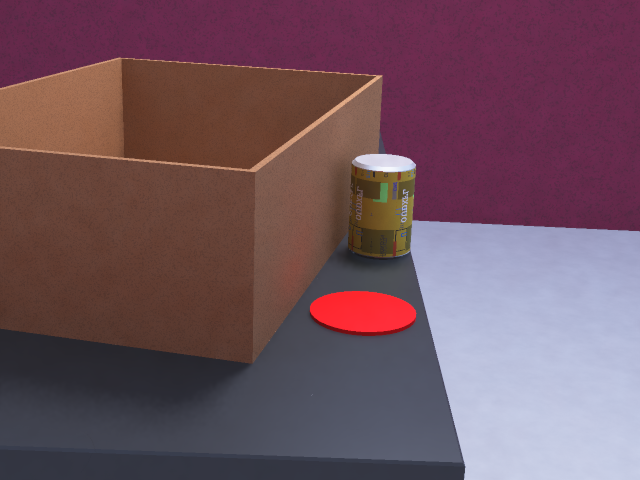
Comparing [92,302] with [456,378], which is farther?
[456,378]

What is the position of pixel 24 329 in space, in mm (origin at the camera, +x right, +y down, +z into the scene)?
(-269, 82, 848)

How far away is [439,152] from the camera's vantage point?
381.2 centimetres

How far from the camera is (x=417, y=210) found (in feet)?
12.771

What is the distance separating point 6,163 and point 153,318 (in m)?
0.184

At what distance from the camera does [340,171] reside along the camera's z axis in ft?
3.567

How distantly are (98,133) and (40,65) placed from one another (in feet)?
8.654

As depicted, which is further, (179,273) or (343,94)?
(343,94)

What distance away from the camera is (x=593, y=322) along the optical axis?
2915mm

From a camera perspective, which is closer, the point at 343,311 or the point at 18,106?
the point at 343,311

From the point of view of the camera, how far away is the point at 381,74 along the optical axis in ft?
12.225

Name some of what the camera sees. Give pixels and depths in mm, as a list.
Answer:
- can (381, 206): 1051 mm

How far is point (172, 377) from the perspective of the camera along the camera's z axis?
2.537 feet

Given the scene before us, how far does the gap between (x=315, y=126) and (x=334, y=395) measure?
1.001 ft

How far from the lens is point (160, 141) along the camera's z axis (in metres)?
1.408

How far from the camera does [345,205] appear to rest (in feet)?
3.738

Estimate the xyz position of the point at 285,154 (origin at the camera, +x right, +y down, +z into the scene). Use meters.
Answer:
(-0.031, -0.077, 0.837)

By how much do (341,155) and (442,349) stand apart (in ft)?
5.526
